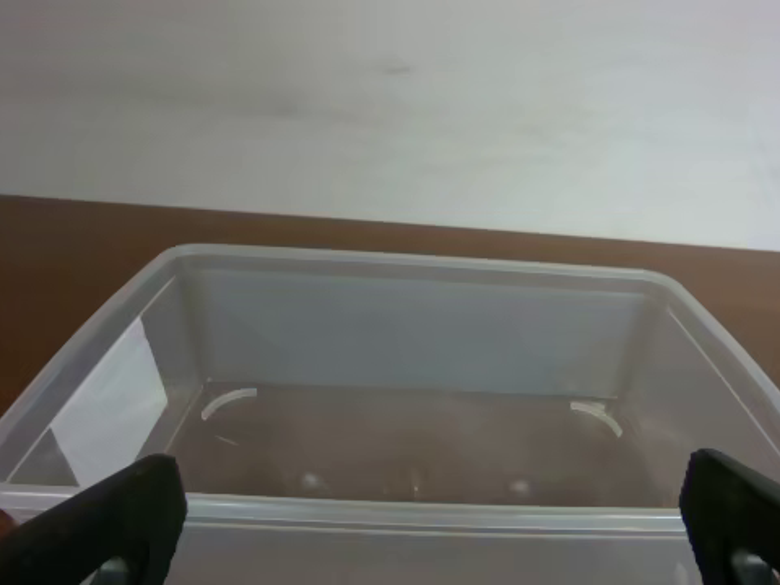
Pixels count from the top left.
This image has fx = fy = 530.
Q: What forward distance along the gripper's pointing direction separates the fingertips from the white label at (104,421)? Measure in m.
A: 0.12 metres.
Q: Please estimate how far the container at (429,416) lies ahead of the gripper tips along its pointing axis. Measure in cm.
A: 21 centimetres.
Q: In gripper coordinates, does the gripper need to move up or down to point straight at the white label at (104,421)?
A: Down.
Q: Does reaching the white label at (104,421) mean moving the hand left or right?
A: Left.
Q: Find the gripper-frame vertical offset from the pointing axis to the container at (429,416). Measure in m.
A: 0.16 metres down.
